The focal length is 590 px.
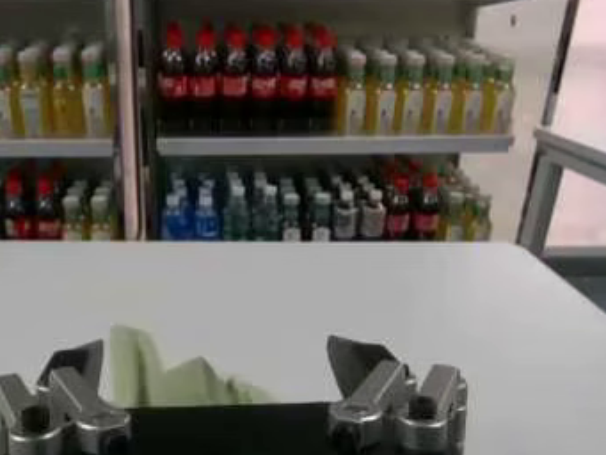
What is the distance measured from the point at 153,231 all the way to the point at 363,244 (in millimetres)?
900

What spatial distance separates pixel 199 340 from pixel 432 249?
313 mm

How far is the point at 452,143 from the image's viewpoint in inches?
59.27

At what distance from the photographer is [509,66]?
1.504 m

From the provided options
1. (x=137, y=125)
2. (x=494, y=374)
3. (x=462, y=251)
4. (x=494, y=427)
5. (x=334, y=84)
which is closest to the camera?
(x=494, y=427)

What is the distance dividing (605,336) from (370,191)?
3.473ft

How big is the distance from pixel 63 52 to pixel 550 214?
117.5 cm

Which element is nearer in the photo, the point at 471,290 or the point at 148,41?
the point at 471,290

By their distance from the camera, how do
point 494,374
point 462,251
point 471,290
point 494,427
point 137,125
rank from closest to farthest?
point 494,427 → point 494,374 → point 471,290 → point 462,251 → point 137,125

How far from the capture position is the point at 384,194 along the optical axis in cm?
157.4

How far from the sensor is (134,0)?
1204mm

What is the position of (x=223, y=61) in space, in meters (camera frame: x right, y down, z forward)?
(-0.192, -0.391, 1.405)

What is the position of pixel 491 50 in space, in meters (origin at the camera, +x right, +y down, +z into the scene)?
(0.506, -0.479, 1.710)

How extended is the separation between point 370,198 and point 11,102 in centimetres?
90.3

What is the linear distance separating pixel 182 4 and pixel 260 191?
0.552 metres

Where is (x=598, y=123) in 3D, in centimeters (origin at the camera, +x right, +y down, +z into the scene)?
(106.3, -37.3, 230.9)

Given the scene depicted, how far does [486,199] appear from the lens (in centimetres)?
158.5

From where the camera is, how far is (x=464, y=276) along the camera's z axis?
60.3cm

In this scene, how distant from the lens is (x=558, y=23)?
4.910 feet

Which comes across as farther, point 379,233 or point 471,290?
point 379,233

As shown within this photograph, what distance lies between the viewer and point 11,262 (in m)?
0.551

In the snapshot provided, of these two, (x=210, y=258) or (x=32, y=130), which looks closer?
(x=210, y=258)

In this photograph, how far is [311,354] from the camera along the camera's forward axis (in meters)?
0.445
